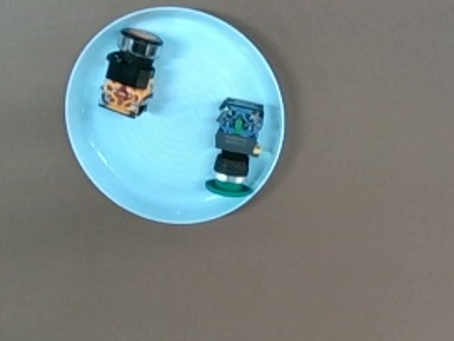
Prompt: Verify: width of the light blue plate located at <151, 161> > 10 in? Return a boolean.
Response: false

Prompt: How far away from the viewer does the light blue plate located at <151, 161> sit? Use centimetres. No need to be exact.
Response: Depth: 56 cm.

